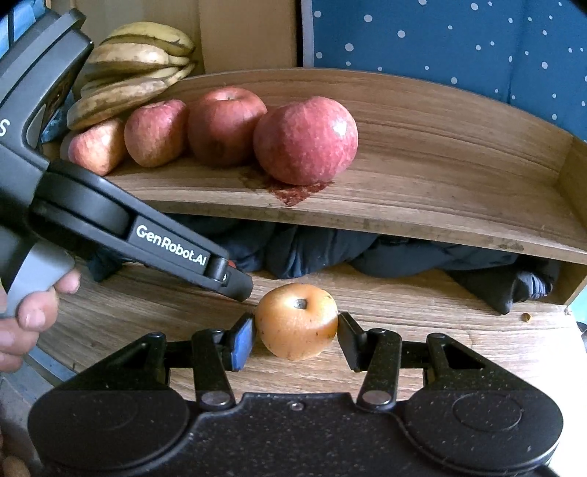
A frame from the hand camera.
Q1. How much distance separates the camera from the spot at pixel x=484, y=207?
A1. ~163 millimeters.

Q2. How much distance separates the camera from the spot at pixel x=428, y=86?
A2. ~178 millimeters.

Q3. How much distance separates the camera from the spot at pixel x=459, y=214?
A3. ~159 millimeters.

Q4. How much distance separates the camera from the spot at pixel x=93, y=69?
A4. ~156 millimeters.

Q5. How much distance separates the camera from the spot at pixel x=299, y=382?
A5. ~154 millimeters.

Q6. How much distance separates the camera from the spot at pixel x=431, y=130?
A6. ~201 millimeters.

